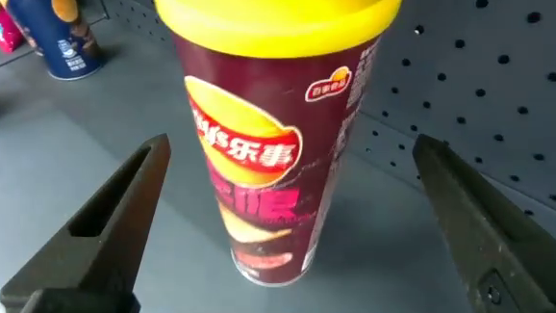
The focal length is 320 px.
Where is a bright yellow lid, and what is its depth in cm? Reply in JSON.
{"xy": [273, 20], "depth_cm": 6.4}
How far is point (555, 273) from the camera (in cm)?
6.8
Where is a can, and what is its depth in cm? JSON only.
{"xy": [40, 3], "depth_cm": 30.2}
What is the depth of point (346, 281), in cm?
23.7
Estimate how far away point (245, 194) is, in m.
0.128
